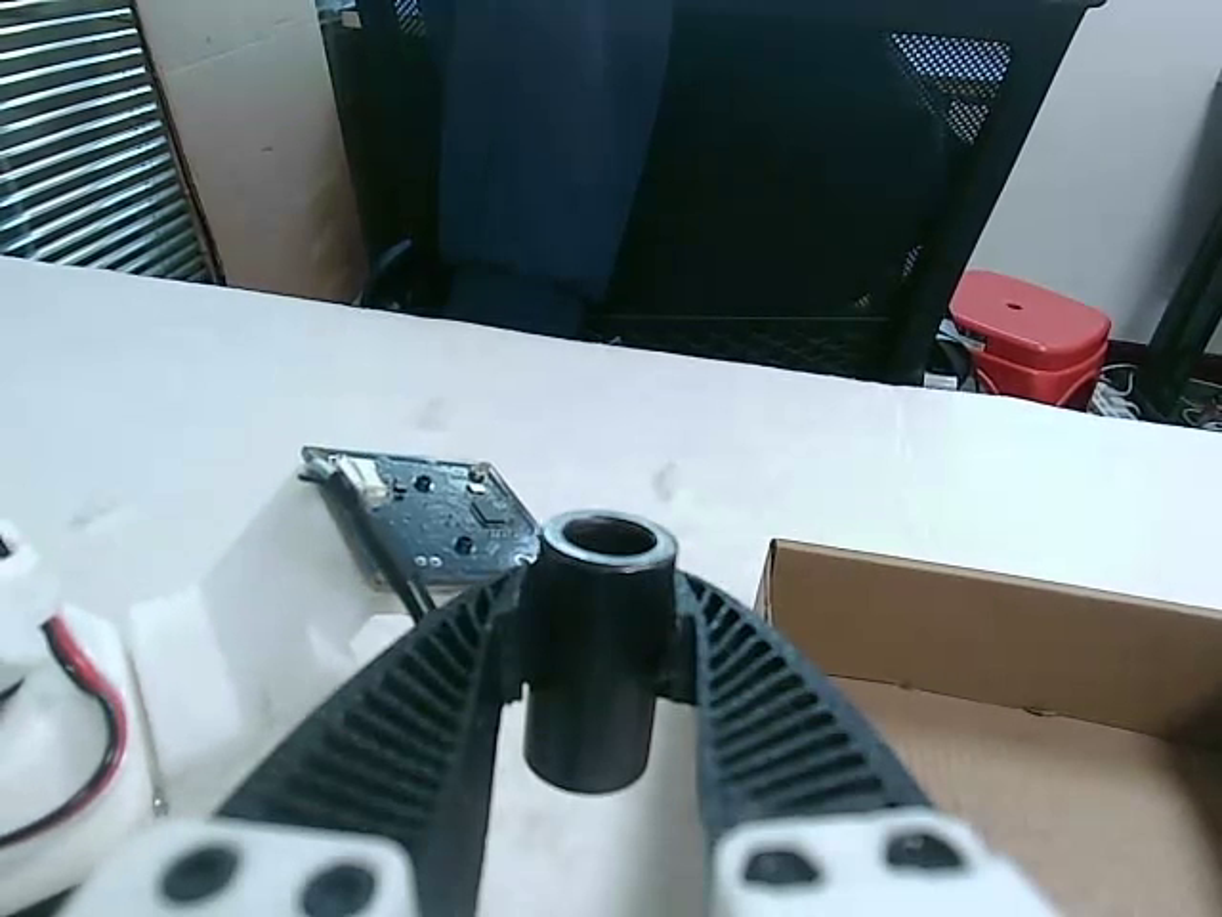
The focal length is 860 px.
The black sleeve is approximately 21 millimeters in width.
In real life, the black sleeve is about 41 millimeters long.
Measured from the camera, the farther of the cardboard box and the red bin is the red bin.
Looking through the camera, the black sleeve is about 118 millimeters away.
